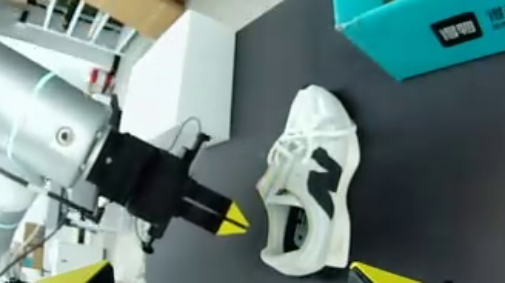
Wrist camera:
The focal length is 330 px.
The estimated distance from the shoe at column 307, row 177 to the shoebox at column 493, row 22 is 309 mm.
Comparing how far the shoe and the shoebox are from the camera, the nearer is the shoebox.
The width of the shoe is 128 mm.
